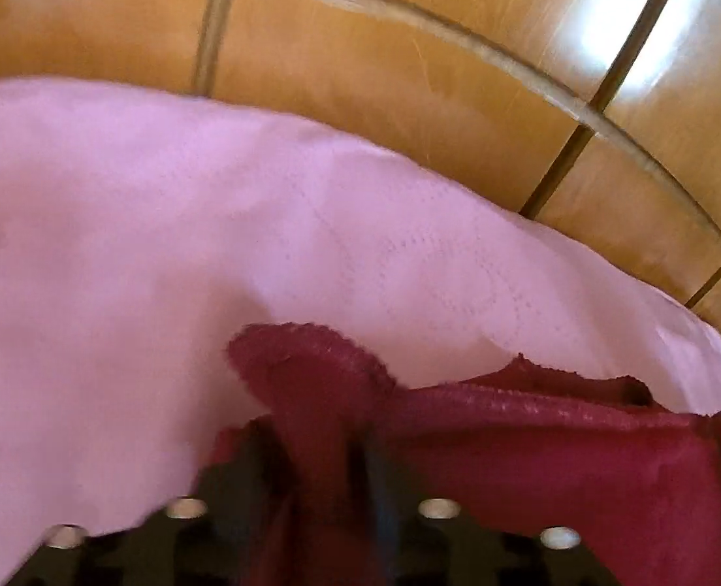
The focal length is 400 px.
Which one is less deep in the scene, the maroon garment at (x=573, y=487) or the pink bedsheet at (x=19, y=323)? The pink bedsheet.
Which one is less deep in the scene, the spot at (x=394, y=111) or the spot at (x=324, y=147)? The spot at (x=324, y=147).
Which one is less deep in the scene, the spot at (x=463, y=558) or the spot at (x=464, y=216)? The spot at (x=463, y=558).
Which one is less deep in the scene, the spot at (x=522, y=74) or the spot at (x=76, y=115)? The spot at (x=76, y=115).
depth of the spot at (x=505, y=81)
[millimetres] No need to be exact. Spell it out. Three hundred fifty-six millimetres.
